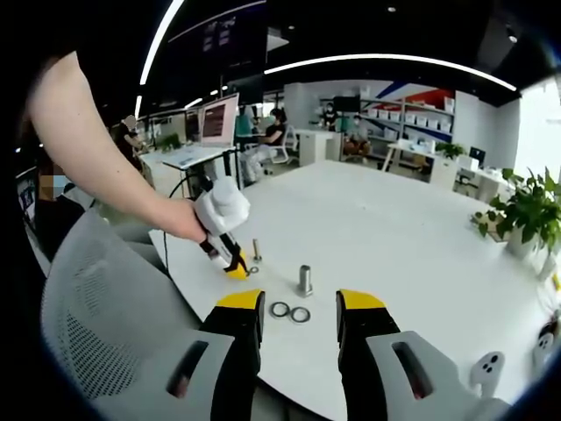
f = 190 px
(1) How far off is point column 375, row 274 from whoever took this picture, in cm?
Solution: Estimated at 35.4 centimetres.
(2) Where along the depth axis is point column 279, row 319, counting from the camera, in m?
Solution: 0.273 metres or so.
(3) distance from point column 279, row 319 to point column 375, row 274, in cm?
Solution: ~22.2 centimetres
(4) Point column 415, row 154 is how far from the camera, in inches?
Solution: 153.6 inches.
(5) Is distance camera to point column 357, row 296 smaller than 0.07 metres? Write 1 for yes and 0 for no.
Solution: 0
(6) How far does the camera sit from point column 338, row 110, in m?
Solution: 3.800 metres.
